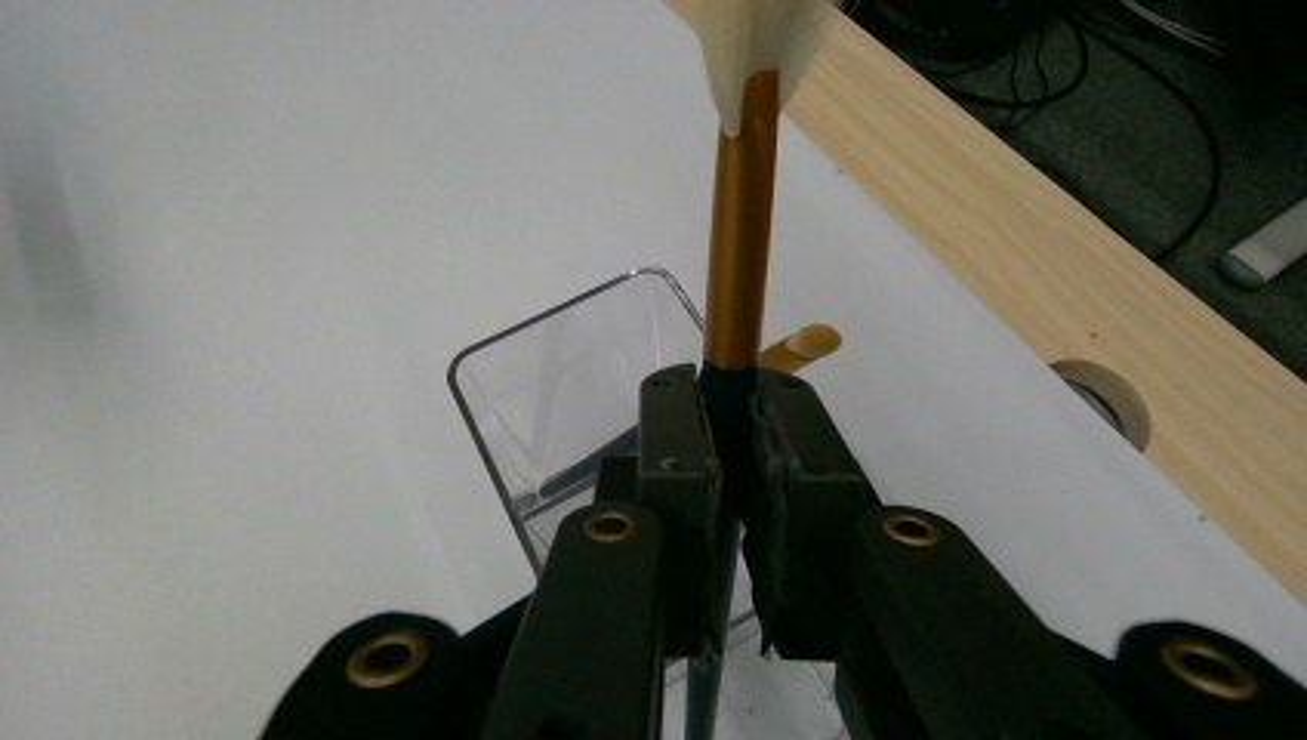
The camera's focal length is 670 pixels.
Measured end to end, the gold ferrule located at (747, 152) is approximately 4 cm.
